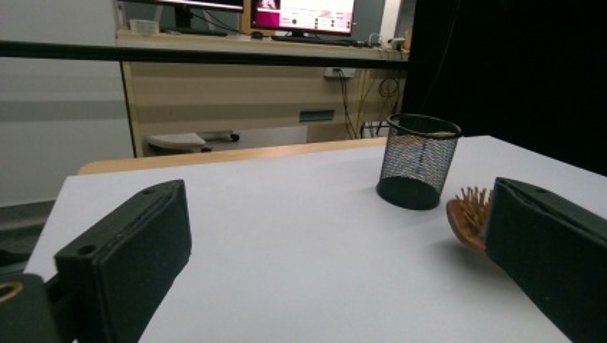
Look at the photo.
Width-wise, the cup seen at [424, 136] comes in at 8 centimetres.
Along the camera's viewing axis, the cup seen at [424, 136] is 34 centimetres out.
